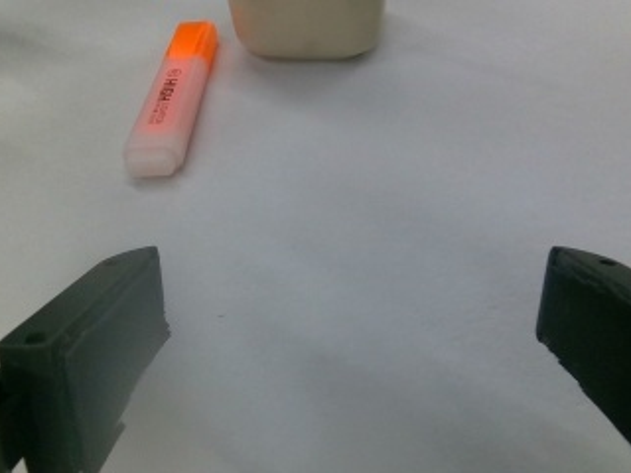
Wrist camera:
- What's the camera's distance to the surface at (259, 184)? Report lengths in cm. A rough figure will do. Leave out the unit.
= 18
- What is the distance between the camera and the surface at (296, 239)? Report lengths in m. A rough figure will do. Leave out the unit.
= 0.16
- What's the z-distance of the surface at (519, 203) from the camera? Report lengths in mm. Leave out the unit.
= 166
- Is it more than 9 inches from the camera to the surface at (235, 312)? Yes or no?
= No.
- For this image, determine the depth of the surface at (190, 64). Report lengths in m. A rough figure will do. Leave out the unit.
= 0.22
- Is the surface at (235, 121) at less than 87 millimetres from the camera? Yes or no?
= No.
